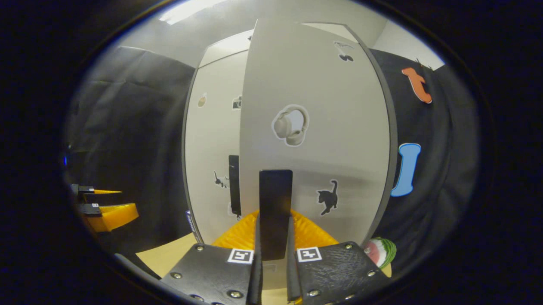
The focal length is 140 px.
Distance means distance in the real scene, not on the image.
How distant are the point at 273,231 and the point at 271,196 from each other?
0.152 ft

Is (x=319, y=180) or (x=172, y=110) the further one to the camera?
(x=172, y=110)

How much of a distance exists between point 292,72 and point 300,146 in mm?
109

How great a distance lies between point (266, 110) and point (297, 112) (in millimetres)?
35

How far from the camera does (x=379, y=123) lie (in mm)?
145

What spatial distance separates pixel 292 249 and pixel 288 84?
0.183 meters

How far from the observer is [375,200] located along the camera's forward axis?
148 mm

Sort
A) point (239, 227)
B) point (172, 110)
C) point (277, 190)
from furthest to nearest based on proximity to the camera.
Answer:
point (172, 110) > point (277, 190) > point (239, 227)

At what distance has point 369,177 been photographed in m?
0.149

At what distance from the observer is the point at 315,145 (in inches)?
6.00

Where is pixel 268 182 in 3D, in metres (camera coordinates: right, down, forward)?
(-0.003, 0.033, 0.130)

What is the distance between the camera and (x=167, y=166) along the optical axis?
0.562 metres

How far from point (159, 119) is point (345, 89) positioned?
0.789 metres

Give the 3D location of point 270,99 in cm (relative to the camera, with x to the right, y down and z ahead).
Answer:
(-0.1, -6.9, 14.9)

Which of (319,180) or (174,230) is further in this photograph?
(174,230)

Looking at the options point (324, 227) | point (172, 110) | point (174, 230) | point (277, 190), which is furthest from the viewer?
point (172, 110)

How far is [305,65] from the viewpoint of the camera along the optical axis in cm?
14.7

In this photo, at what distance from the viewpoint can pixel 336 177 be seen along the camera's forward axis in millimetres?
152

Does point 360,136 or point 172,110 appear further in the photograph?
point 172,110

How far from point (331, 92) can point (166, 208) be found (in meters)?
0.810

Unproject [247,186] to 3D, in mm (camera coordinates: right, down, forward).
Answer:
(-28, 44, 152)

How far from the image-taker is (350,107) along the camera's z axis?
0.481 feet

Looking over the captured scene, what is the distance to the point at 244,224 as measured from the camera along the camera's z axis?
0.352 feet
